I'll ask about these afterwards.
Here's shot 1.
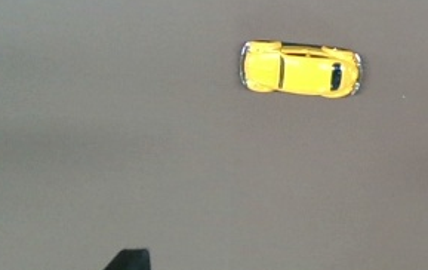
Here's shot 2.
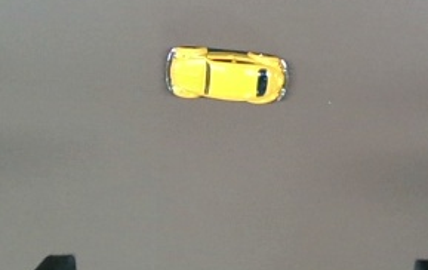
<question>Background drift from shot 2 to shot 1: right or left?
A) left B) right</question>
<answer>B</answer>
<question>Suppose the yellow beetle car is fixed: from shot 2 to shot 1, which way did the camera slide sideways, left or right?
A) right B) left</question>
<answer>B</answer>
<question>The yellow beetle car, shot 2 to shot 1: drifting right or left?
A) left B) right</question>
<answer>B</answer>
